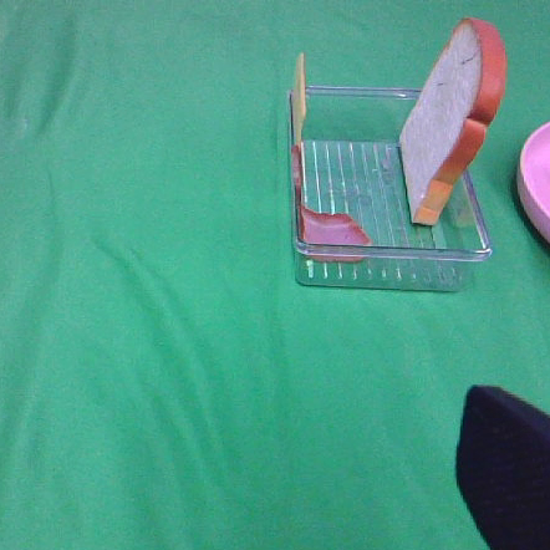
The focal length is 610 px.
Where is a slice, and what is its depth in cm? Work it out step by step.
Position in the image: (442, 137)
Edge pixels: (409, 201), (495, 29)
Size in pixels = √((495 - 409)² + (201 - 29)²) = 192 px
Actual size ≈ 13.8 cm
Depth = focal length · actual size / size in pixels = 610 · 13.8 / 192 = 43.8 cm
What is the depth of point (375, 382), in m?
0.41
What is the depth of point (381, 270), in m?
0.46
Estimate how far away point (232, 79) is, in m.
0.63
